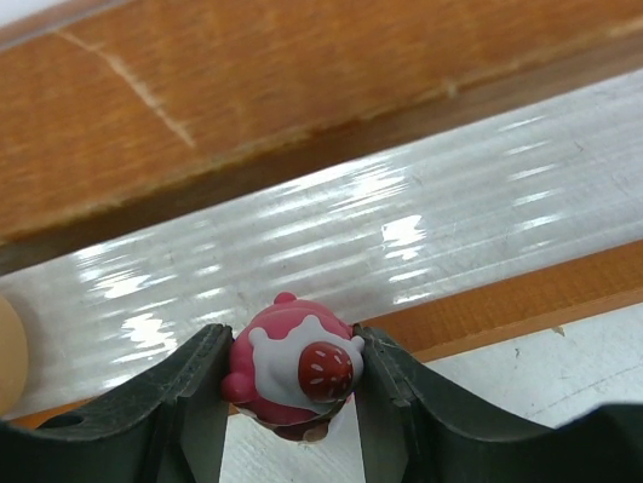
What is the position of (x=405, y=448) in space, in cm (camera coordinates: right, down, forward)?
(1.6, 3.9, 8.8)

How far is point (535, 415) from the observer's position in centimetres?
18.2

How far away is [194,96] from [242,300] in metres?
0.15

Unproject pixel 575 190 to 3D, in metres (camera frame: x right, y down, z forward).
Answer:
(0.098, -0.020, 0.190)

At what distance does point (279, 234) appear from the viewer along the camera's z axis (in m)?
0.20

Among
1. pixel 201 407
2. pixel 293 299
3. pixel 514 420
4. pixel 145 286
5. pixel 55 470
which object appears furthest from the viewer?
pixel 145 286

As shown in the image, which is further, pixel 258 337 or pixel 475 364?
pixel 475 364

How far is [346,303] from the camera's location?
191mm

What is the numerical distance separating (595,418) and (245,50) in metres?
0.04

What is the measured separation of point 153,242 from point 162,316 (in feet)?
0.10

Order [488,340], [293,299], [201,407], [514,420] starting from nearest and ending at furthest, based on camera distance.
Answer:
[514,420] → [201,407] → [293,299] → [488,340]

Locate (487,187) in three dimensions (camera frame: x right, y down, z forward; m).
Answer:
(0.065, -0.021, 0.193)

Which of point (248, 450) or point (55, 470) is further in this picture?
point (248, 450)

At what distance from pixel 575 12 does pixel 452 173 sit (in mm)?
156

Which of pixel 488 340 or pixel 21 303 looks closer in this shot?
pixel 488 340

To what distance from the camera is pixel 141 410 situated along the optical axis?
7.8 cm

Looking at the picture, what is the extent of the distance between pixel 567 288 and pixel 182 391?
138mm

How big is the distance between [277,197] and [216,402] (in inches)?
3.88

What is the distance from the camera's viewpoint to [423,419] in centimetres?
8.0

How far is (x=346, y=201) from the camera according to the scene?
196 mm

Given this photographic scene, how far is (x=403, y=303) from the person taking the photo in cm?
18.8

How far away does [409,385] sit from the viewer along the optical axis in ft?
0.32

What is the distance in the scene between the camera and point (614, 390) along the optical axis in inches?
7.14
